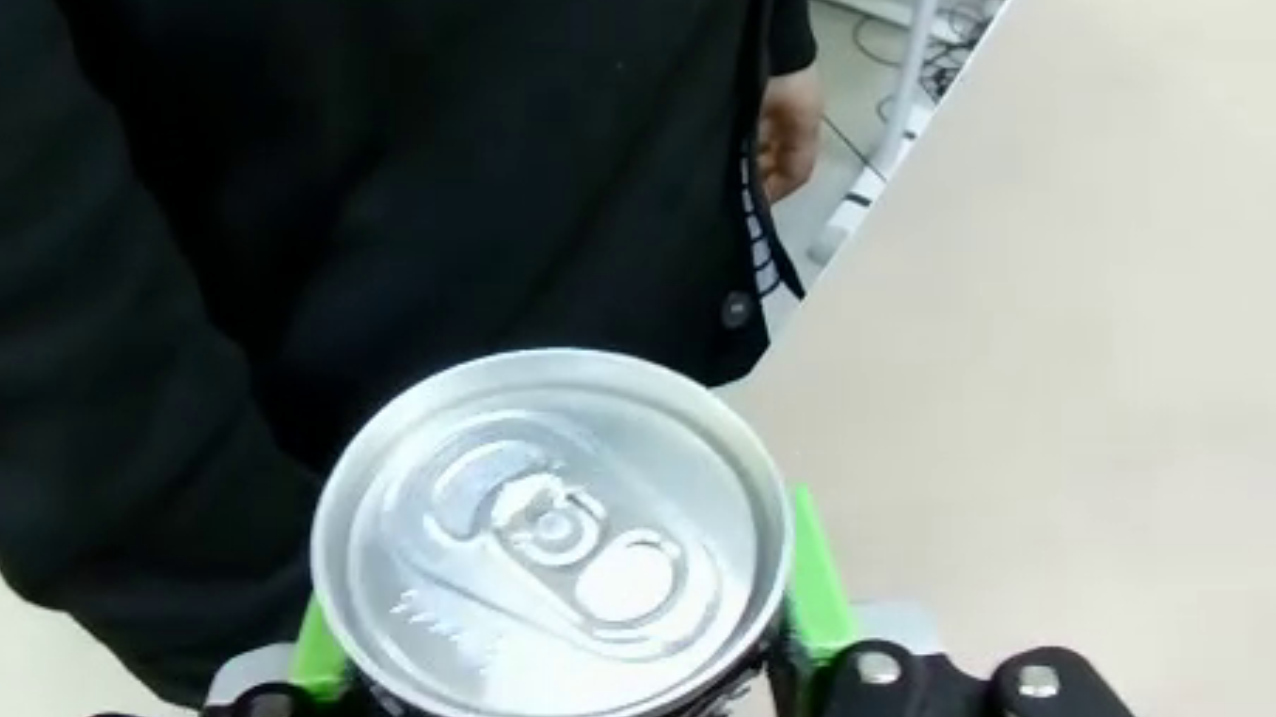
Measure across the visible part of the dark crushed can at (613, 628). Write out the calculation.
Physical size ~ 4.6 cm
Edges: (331, 628), (774, 628)
Size in pixels = 774 - 331 = 443 px
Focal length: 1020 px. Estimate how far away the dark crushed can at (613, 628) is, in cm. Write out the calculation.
Depth = focal length * physical size / size in pixels = 1020 * 4.6 / 443 = 10.6 cm
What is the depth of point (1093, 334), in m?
0.268
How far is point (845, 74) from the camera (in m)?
1.933
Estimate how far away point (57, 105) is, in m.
0.177
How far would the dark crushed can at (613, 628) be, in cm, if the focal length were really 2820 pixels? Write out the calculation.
Depth = focal length * physical size / size in pixels = 2820 * 4.6 / 443 = 29.3 cm
